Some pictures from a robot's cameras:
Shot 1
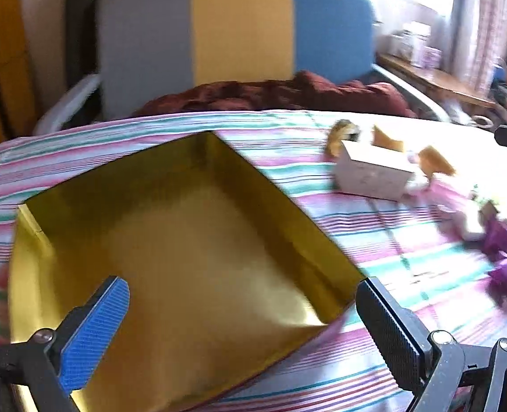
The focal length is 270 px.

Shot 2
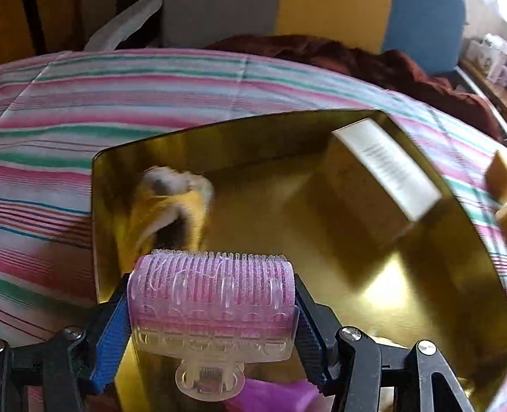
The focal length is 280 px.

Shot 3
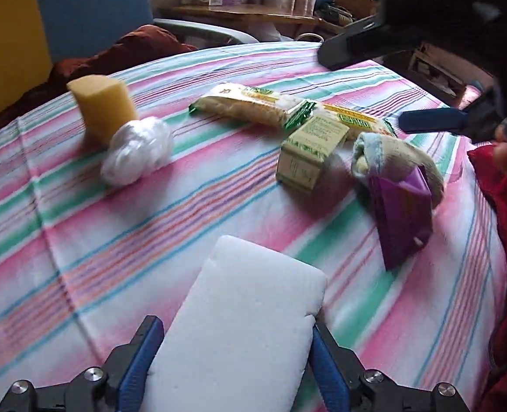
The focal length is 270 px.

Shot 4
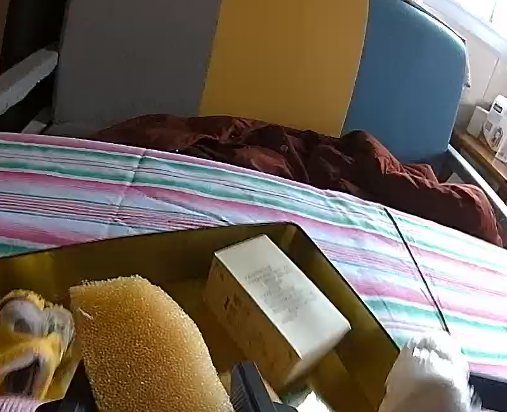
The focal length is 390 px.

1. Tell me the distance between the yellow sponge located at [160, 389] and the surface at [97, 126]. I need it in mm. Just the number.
966
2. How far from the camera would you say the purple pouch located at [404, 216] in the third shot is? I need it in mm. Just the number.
151
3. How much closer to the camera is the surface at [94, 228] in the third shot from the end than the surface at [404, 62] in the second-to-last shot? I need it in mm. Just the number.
1816
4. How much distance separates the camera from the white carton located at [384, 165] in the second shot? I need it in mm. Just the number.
201
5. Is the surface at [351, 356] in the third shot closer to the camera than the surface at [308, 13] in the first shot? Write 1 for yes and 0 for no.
1
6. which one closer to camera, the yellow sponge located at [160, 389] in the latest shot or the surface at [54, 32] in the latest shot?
yellow sponge located at [160, 389] in the latest shot
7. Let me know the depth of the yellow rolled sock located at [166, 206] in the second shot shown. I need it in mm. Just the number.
145
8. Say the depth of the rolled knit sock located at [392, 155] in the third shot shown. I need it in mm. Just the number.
180
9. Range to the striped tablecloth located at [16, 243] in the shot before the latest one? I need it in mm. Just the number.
130
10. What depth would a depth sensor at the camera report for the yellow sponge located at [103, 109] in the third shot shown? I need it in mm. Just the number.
183
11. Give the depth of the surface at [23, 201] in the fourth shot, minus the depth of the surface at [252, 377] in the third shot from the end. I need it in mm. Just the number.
185
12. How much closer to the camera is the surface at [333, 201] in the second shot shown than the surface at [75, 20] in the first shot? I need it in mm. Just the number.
495
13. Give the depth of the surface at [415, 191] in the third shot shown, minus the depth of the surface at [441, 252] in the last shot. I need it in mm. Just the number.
-367
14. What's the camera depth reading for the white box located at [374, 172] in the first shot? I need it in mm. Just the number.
315
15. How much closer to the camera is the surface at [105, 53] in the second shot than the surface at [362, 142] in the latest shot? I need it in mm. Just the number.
526
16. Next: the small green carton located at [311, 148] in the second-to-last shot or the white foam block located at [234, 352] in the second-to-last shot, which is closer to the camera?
white foam block
